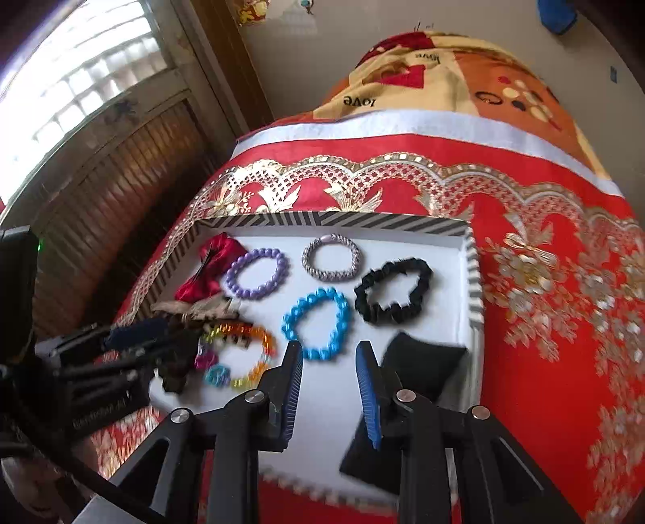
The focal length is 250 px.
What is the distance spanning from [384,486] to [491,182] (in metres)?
0.308

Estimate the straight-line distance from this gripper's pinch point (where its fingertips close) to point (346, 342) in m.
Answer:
0.066

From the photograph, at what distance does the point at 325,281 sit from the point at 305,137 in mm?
248

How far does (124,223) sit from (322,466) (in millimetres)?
544

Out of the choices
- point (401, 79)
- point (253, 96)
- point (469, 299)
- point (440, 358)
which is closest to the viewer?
point (440, 358)

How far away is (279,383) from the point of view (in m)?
0.086

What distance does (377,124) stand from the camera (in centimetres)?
29.0

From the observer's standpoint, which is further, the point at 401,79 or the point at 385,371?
the point at 401,79

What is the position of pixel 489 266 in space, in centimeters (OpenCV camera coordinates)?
(15.7, -1.9, 19.8)

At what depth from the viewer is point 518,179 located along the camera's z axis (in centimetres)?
21.1

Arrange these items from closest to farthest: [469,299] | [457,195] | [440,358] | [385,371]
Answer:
[385,371] → [440,358] → [469,299] → [457,195]

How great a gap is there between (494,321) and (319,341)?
0.149 metres

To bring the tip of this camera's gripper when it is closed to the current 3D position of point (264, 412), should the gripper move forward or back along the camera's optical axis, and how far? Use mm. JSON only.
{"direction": "back", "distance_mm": 57}

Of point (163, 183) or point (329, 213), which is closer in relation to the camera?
point (329, 213)

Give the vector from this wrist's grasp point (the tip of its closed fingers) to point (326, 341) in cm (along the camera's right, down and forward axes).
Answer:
(0.0, 0.8, 6.8)

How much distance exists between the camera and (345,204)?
279mm

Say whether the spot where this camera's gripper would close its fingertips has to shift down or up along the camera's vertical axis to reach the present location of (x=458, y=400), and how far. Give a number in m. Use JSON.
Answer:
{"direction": "down", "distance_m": 0.043}

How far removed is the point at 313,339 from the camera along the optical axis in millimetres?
202

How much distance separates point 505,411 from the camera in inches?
5.06

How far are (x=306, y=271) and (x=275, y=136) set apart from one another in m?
0.270

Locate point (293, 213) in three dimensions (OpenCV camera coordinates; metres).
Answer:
(-0.032, -0.075, 0.247)

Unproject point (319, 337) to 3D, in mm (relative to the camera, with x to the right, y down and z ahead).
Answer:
(-4, 42, 201)

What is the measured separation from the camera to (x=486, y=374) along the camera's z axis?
0.149 metres

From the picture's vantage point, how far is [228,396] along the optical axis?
0.188m

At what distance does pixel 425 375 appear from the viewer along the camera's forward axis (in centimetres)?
13.4

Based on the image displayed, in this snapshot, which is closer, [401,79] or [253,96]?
[401,79]

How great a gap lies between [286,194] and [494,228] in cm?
25.9
